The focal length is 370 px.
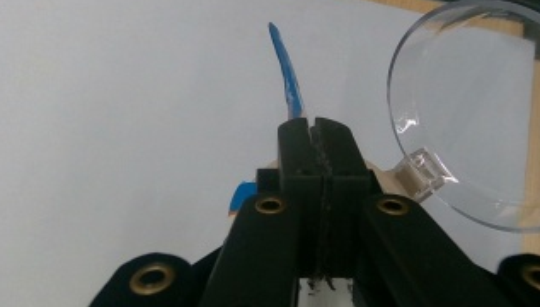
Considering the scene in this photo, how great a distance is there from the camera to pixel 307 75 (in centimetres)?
30.2

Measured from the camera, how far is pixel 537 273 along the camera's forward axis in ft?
0.204

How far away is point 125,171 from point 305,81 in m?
0.156

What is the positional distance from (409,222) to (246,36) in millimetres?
276

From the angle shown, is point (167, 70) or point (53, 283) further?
point (167, 70)

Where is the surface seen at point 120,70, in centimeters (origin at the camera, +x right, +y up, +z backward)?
(-12.4, 6.8, -31.2)

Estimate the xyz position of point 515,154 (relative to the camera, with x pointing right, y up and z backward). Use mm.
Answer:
(186, -1, -271)

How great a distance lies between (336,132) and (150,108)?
216 millimetres

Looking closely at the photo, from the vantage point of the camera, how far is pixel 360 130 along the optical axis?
282mm

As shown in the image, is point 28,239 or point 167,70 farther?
point 167,70

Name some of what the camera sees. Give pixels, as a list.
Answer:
- clear round flip lid (513, 108)
- thin blue strip (287, 74)

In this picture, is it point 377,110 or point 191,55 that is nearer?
point 377,110

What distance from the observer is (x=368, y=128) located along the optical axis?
282 millimetres

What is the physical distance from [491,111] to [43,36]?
38.0 centimetres

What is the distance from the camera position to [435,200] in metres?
0.258

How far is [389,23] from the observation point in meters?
0.320

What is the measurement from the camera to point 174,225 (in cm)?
26.0

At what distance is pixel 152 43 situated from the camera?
0.321 m
